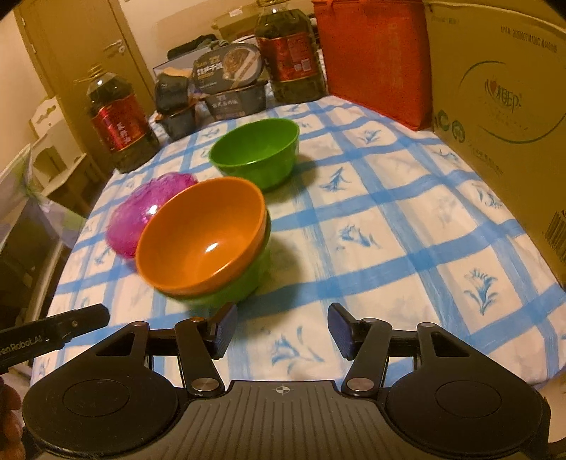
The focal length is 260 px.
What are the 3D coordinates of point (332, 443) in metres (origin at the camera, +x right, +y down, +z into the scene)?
(0.010, 0.038, 0.039)

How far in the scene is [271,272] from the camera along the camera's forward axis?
12.41 inches

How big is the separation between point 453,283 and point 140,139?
2.534ft

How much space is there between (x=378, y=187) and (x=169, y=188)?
0.36 meters

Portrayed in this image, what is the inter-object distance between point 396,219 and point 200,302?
25.4 cm

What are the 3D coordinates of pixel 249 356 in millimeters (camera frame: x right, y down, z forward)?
(-33, 114, 255)

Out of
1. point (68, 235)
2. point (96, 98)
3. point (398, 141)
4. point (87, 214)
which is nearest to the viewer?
point (398, 141)

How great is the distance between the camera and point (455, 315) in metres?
0.22

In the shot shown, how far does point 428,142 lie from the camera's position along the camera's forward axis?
0.41 m

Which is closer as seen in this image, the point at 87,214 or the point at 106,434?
the point at 106,434

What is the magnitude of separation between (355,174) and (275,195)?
13.0cm

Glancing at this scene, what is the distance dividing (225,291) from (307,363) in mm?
104

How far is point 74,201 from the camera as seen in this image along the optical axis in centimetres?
126.2

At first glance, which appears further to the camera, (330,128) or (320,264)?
(330,128)

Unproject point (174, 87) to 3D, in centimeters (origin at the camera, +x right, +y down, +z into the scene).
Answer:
(-28.4, -41.8, 57.4)

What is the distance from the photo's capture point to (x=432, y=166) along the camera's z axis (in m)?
0.36

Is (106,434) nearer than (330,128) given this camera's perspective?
Yes

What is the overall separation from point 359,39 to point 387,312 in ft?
1.74

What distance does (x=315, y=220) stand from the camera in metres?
0.35

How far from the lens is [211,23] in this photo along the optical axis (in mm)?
1218

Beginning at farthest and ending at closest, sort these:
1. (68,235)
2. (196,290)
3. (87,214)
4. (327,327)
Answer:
1. (87,214)
2. (68,235)
3. (327,327)
4. (196,290)

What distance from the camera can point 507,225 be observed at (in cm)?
26.0

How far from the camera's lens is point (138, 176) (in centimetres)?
60.9
